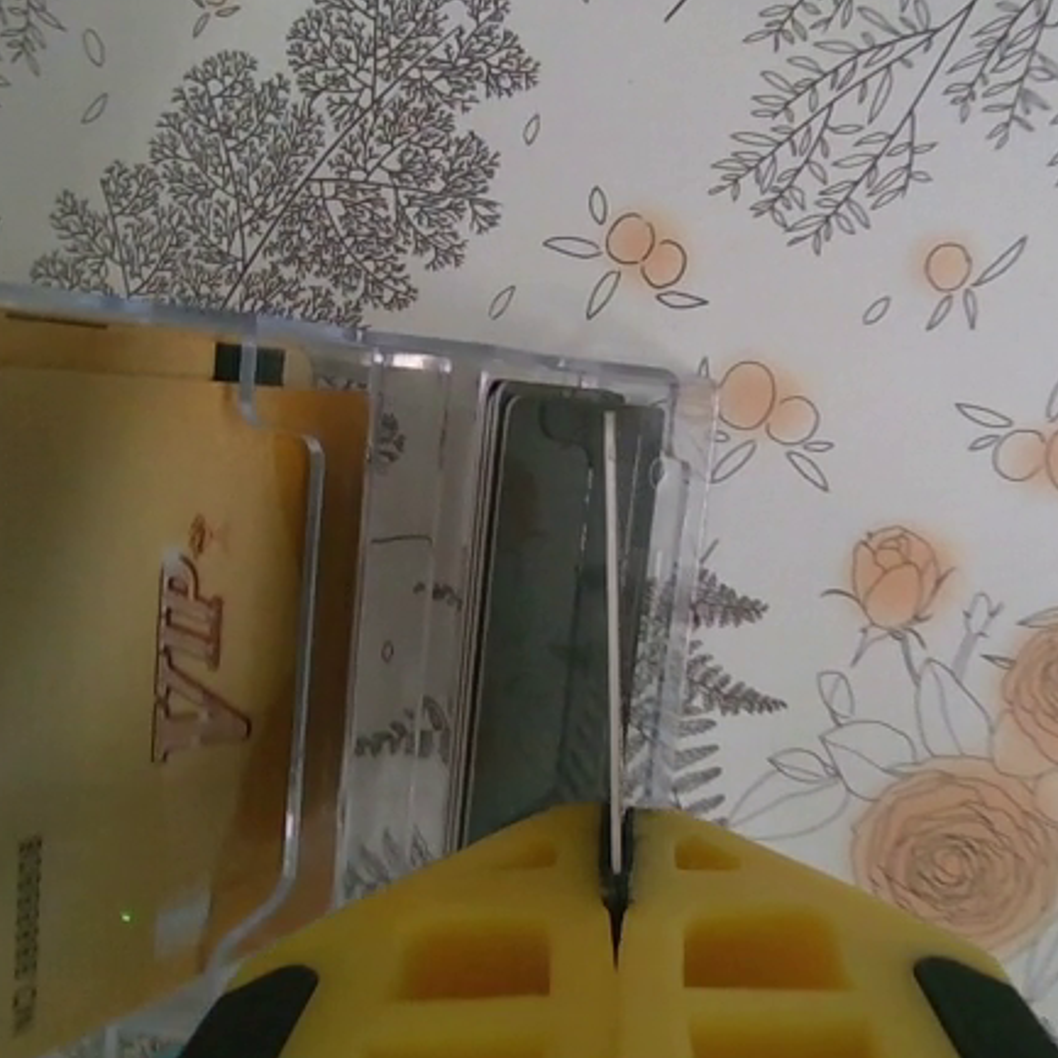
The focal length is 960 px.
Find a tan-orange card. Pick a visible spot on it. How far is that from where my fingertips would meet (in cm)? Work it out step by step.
Where the fingertips would meet: at (615, 858), depth ≈ 9.4 cm
Tan-orange card: at (140, 514), depth ≈ 11.7 cm
Forward = object depth − fingertip depth = 11.7 − 9.4 = 2.3 cm
Right of the fingertips ≈ -5.8 cm
Down from the fingertips ≈ -3.4 cm
Straight-line distance = √(forward² + right² + down²) = √(2.3² + (-5.8)² + (-3.4)²) = 7.1 cm
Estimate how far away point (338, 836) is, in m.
0.154
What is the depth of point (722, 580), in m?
0.186
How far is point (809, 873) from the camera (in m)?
0.076
